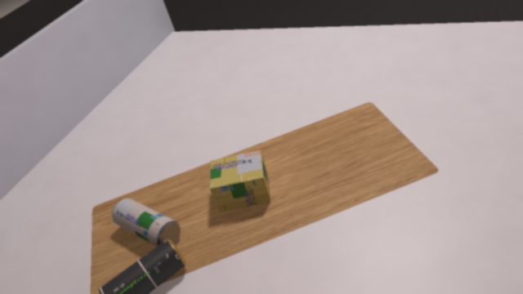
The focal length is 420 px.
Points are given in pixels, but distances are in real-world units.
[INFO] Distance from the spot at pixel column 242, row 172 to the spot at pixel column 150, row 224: 18.0 cm
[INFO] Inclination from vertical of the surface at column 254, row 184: 0°
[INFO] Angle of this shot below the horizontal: 39°
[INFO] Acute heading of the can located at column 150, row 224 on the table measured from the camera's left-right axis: 35°
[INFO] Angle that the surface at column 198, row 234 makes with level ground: 0°
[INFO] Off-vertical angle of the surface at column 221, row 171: 90°
